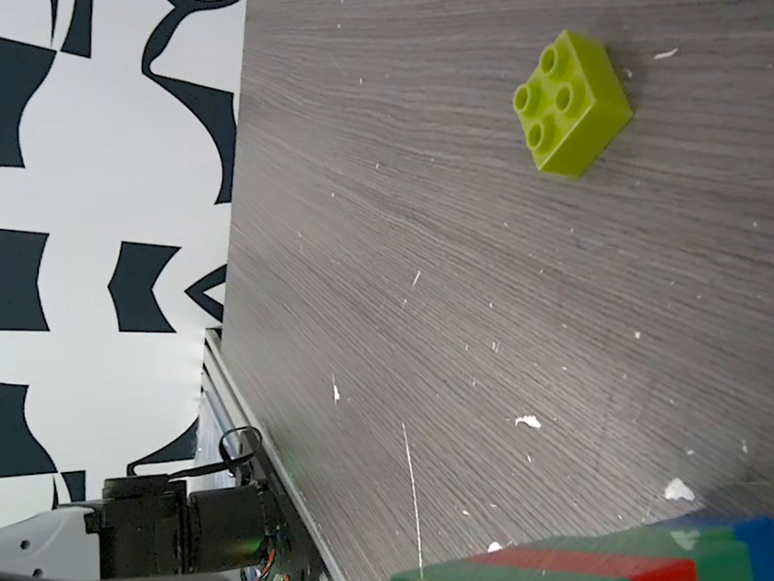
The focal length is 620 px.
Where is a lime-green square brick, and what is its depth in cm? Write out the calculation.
Location: (573, 107)
Edge pixels: (533, 74), (610, 142)
Apparent size = sqrt((610 - 533)^2 + (142 - 74)^2) = 103 px
Actual size: about 3.7 cm
Distance from the camera = focal length * actual size / apparent size = 620 * 3.7 / 103 = 22.3 cm
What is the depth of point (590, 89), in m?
0.205
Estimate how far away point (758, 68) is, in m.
0.175
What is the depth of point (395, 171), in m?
0.359
